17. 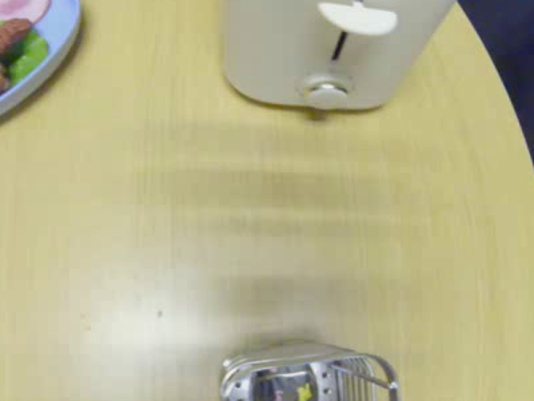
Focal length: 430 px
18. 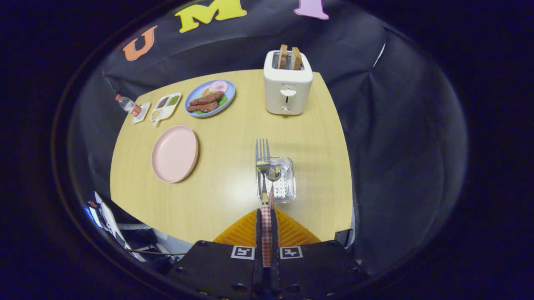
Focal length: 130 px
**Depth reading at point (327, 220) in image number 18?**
0.310 m

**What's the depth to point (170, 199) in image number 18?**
0.322 m

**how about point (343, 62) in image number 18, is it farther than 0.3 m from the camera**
Yes

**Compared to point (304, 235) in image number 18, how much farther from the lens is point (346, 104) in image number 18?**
0.760 m

